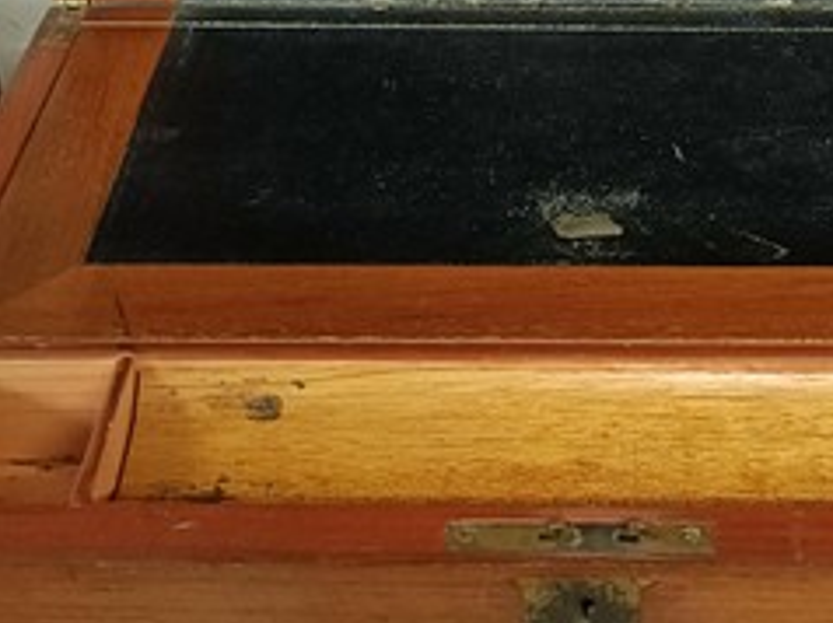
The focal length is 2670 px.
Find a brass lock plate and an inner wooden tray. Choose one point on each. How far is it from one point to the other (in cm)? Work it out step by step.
Brass lock plate: at (582, 617), depth ≈ 65.0 cm
Inner wooden tray: at (582, 439), depth ≈ 70.9 cm
Offset in the image plane ≈ 3.4 cm
Depth offset = 70.9 - 65.0 = 5.9 cm
Straight-line distance = √(offset in the image plane² + depth offset²) = √(3.4² + 5.9²) = 6.8 cm
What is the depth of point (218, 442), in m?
0.707
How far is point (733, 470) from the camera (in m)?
0.703
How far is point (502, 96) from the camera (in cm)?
79.2
